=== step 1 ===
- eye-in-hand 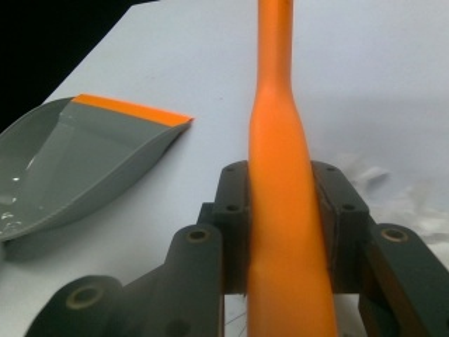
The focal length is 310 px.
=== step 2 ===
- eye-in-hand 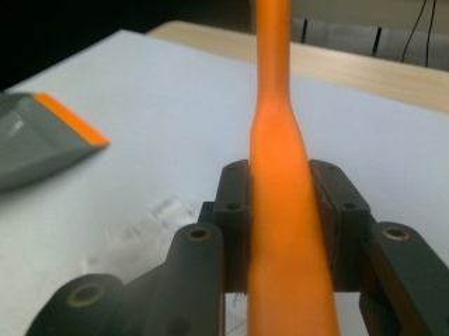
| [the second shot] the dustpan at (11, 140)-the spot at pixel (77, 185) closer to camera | spot at pixel (77, 185) |
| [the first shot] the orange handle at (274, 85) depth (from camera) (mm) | 97 |
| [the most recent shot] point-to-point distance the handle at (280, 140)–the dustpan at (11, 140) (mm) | 355 |
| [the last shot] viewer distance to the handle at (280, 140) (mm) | 91 |
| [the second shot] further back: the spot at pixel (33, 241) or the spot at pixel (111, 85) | spot at pixel (111, 85) |
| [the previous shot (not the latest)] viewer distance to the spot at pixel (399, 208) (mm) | 136 |
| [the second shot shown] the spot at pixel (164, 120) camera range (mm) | 316 |
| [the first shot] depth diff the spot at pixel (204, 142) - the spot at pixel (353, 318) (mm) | 120 |
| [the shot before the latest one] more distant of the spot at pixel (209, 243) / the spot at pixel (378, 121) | spot at pixel (378, 121) |
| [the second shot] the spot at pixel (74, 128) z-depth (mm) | 333 |
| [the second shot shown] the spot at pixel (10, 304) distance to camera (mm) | 207 |
